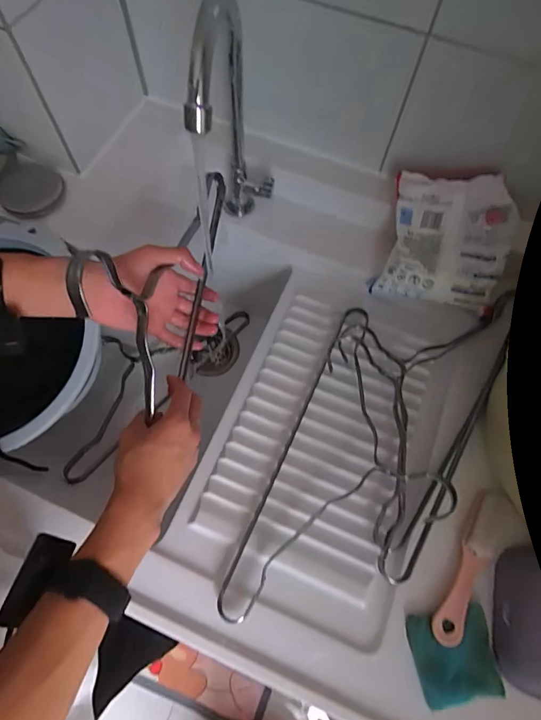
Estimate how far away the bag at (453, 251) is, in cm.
52.5
